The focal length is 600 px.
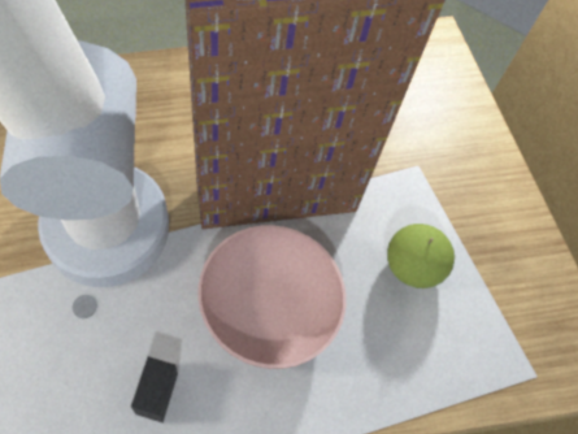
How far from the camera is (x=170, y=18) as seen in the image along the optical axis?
6.240 ft

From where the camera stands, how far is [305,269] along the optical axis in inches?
25.02

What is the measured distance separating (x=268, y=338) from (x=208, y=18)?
338 millimetres

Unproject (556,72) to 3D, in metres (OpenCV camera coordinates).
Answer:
(0.376, -0.207, 0.892)

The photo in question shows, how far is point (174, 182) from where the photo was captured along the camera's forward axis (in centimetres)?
68.3

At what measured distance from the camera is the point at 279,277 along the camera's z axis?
0.639 meters

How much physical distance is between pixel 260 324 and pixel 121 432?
16.4 cm

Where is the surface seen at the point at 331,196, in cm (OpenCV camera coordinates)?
(4.4, -2.2, 64.3)

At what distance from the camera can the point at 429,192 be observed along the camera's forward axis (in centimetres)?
70.9

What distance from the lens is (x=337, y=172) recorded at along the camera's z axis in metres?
0.598

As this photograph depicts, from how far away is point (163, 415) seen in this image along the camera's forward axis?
551 millimetres

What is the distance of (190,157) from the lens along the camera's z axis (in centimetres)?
70.0

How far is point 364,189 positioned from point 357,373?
0.182 meters
